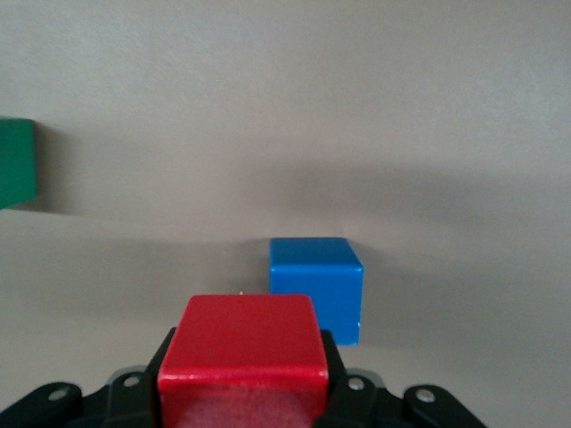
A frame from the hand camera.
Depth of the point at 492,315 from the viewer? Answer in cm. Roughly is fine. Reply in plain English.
The point at 492,315 appears at a camera distance of 26 cm.

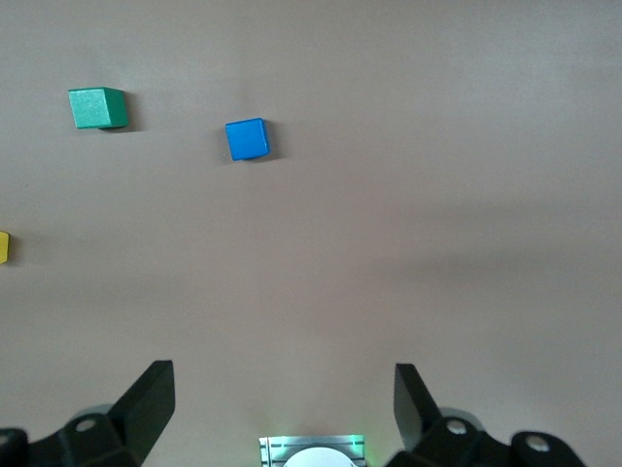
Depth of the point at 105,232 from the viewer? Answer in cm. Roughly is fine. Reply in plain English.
The point at 105,232 appears at a camera distance of 58 cm.

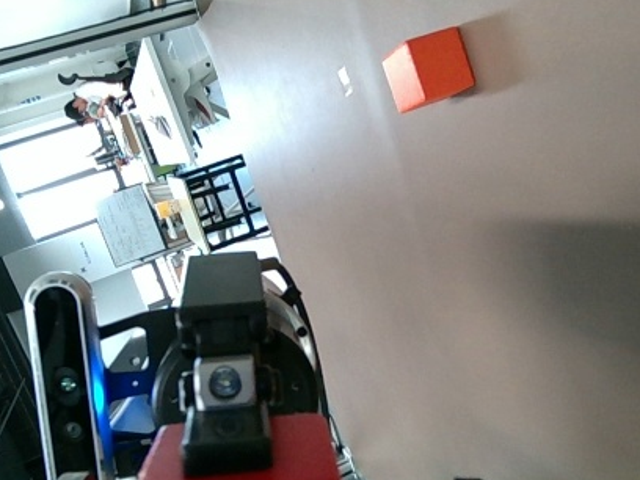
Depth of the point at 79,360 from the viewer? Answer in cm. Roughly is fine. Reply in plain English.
The point at 79,360 appears at a camera distance of 32 cm.

